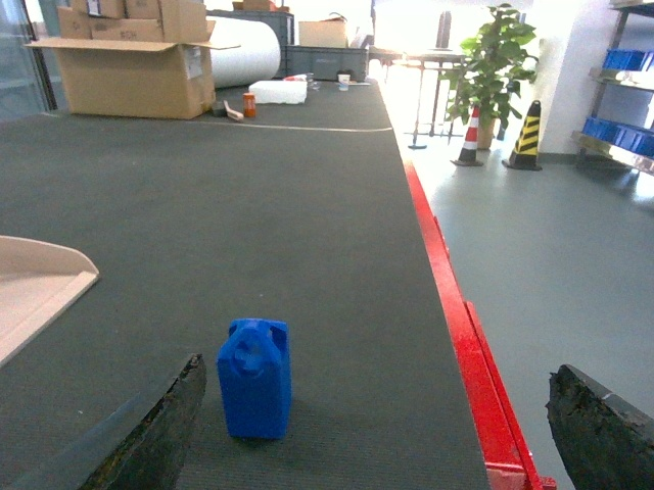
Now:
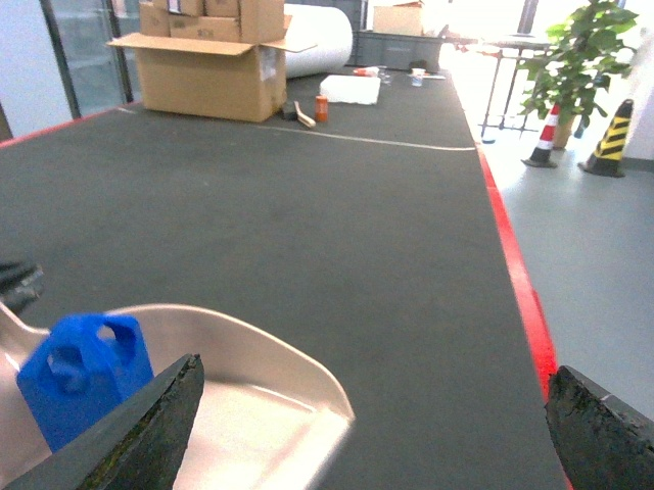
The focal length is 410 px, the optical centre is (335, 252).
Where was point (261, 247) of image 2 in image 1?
[187, 204]
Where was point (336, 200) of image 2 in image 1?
[261, 169]
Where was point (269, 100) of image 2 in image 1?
[197, 99]
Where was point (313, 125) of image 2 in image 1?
[241, 118]
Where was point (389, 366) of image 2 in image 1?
[303, 271]
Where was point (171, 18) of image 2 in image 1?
[92, 21]
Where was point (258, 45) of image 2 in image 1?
[181, 44]
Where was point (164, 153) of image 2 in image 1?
[90, 143]
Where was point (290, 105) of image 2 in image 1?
[219, 104]
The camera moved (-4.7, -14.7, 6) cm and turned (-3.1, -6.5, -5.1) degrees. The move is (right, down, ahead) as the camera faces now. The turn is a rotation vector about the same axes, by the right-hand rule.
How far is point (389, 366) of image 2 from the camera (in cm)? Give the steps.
Same point in image 1: (303, 271)
Lens distortion: small
Without the rotation = (303, 271) rotated by (3.1, 6.5, 5.1) degrees = (349, 248)
Shift in y = 248 - 366 = -118 px
Pixels from centre = 248 - 252 = -4 px
Depth = (focal length · move down - pixels from centre · move ahead) / shift = (410 · (-14.7) - (-4) · 6) / (-118) = (-6027 - (-24)) / (-118) = -6003 / (-118) = 50.9 cm
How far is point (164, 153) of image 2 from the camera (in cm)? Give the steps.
Same point in image 1: (90, 143)
Lens distortion: small
Without the rotation = (90, 143) rotated by (3.1, 6.5, 5.1) degrees = (157, 107)
Shift in y = 107 - 153 = -46 px
Pixels from centre = 107 - 252 = -145 px
Depth = (focal length · move down - pixels from centre · move ahead) / shift = (410 · (-14.7) - (-145) · 6) / (-46) = (-6027 - (-870)) / (-46) = -5157 / (-46) = 112.1 cm
